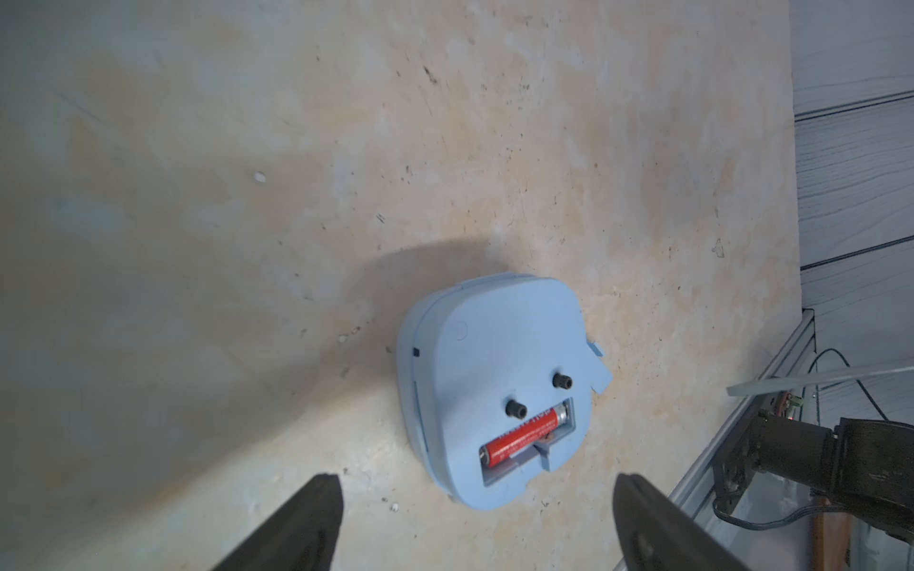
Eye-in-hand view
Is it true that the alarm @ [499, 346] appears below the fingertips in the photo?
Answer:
No.
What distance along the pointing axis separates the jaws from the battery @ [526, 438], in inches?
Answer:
1.6 in.
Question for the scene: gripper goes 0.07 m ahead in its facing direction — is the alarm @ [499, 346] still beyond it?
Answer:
No.
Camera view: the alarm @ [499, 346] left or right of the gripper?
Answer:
Right.
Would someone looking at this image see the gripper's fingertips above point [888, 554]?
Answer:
Yes.
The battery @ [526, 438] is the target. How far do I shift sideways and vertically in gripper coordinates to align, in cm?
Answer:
2.7 cm right and 2.9 cm down.
